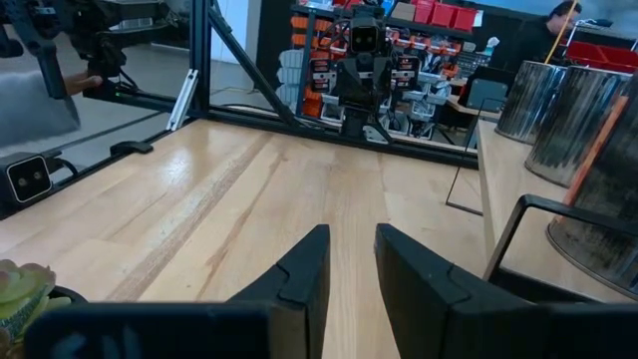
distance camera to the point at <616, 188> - 6 inches
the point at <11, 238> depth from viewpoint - 12 inches
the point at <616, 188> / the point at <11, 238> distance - 19 inches
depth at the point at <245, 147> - 25 inches
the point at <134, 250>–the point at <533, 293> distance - 13 inches
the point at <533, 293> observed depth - 6 inches
